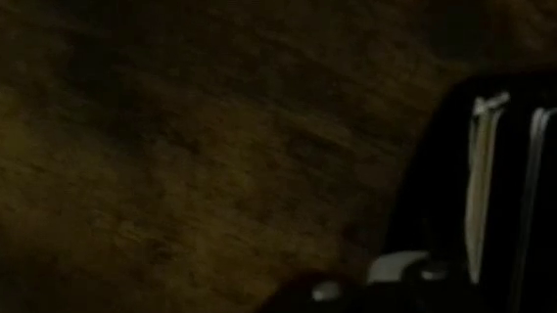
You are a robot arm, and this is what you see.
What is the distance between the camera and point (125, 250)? 13.0in
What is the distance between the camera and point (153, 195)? 12.4in
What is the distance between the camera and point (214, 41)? 11.0in
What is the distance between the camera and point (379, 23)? 9.5in
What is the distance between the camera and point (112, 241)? 13.1in
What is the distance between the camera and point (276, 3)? 10.3in
